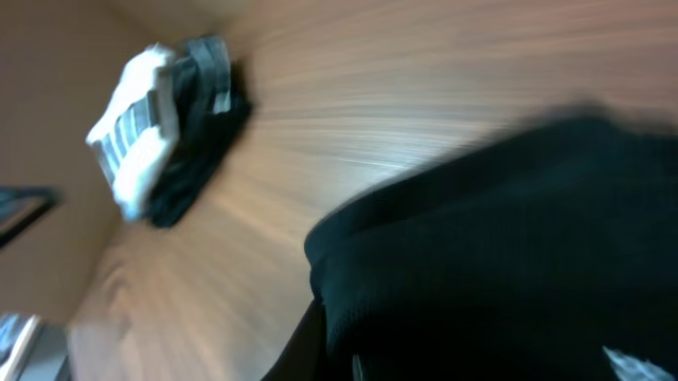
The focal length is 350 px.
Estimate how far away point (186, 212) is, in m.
0.532
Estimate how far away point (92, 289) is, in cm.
71.1
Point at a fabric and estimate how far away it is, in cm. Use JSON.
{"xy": [132, 138], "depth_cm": 48.1}
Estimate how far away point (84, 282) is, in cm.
76.6
